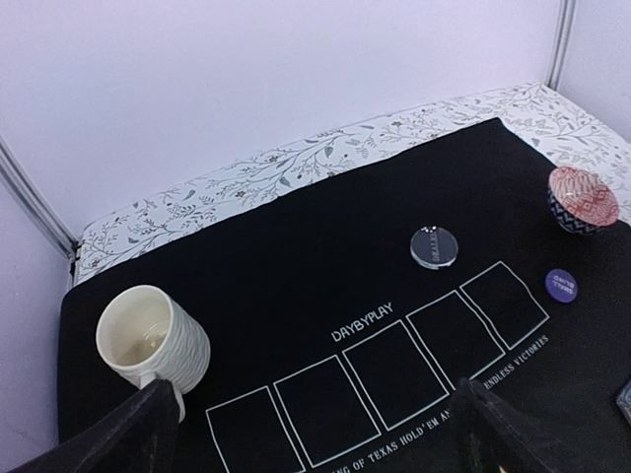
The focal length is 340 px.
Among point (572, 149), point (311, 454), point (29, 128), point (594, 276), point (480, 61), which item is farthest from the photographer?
point (480, 61)

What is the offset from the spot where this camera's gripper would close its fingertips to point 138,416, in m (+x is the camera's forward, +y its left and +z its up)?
(-0.023, 0.045, 0.004)

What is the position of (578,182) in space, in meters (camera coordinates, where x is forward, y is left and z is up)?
(0.391, -0.398, 0.074)

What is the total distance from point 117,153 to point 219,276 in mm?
268

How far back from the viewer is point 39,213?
1.440 feet

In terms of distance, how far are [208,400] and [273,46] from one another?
47.6 centimetres

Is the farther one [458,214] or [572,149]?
[572,149]

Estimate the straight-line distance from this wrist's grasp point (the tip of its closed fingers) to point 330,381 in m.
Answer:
0.235

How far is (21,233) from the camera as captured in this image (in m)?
0.391

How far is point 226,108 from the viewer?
491mm

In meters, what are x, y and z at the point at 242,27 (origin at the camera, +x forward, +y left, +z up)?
(0.411, 0.100, 0.292)

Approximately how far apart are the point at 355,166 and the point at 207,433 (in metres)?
0.420

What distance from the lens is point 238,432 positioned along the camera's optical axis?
281 millimetres

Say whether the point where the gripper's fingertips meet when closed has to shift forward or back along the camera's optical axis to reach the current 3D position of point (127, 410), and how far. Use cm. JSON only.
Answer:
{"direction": "back", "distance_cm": 2.5}

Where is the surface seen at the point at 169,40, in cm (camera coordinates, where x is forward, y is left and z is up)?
(38.4, 19.8, 26.4)

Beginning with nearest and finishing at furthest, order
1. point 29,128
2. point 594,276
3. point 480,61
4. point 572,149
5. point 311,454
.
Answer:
point 311,454, point 594,276, point 29,128, point 572,149, point 480,61

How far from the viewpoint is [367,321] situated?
346 mm

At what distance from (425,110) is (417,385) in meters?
0.520

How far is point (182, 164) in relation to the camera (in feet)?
1.724

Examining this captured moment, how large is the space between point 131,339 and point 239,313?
5.03 inches

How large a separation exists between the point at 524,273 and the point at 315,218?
11.11 inches

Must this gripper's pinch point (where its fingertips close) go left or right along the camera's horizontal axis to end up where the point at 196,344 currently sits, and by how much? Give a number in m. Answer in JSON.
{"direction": "left", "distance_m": 0.116}

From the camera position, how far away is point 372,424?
0.274 m

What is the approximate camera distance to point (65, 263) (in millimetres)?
496

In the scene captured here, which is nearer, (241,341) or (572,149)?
(241,341)

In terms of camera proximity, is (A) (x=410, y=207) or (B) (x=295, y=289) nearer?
(B) (x=295, y=289)

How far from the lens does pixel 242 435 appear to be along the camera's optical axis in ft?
0.916
